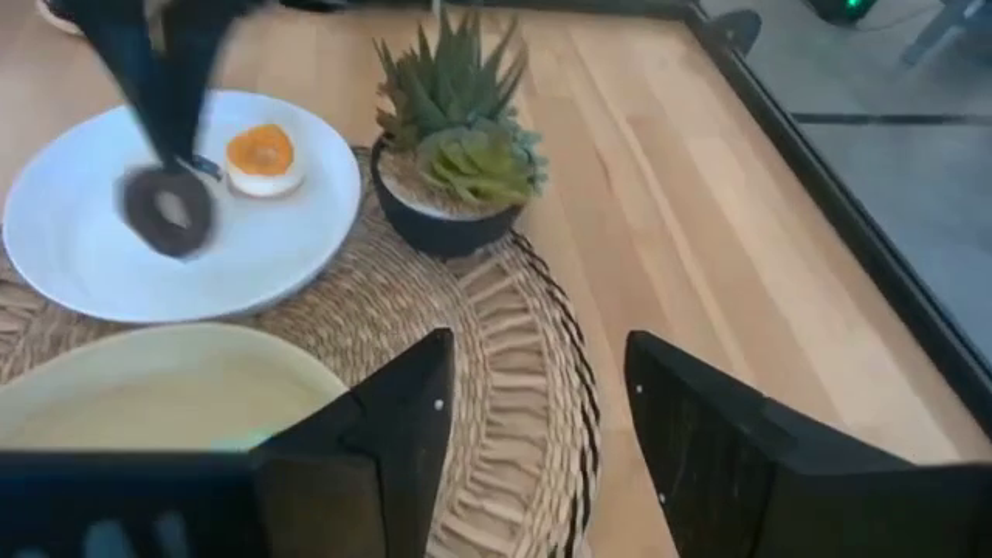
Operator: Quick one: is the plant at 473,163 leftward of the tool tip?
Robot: Yes
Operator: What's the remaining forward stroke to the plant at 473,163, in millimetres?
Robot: 199
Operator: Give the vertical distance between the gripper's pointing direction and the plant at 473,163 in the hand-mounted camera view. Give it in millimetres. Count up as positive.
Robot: 16
